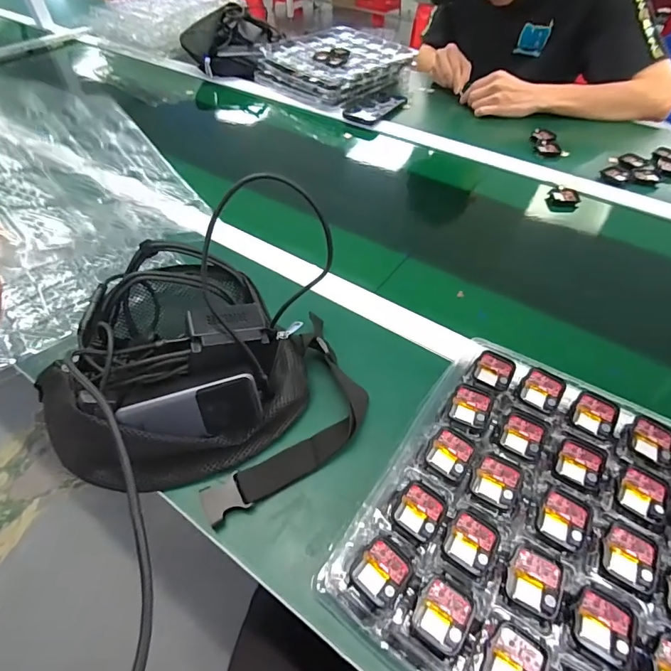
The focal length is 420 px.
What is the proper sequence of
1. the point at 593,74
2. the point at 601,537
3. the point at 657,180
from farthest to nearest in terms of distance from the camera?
the point at 593,74 > the point at 657,180 > the point at 601,537

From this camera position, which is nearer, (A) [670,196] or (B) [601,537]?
(B) [601,537]

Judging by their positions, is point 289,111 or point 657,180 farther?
point 289,111

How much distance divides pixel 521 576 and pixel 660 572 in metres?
0.105

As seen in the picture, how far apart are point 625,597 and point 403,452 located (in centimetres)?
18.9

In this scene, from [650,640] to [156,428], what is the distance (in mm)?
422

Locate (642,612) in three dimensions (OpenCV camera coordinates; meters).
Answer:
(0.223, 0.201, 0.308)

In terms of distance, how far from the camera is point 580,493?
0.360 meters

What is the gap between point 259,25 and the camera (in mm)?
1072

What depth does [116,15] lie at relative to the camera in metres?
1.140

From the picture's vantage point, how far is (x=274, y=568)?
369mm

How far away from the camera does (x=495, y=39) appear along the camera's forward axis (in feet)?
3.482

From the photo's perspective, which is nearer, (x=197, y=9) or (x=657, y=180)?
(x=657, y=180)

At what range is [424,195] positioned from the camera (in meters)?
1.298

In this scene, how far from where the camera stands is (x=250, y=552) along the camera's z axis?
1.232 ft

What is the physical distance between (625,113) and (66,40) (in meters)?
1.563

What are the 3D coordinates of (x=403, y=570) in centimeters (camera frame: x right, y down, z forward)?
(5.1, 17.8, 32.1)

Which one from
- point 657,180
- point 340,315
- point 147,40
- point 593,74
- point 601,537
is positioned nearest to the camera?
point 601,537

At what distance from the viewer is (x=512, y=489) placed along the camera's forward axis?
35.9 centimetres

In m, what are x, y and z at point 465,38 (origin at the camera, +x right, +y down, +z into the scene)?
(0.338, -0.771, 1.101)

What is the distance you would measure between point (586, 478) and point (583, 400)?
79mm

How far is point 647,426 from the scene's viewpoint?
0.390 metres

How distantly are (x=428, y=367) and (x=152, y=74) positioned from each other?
4.065 feet
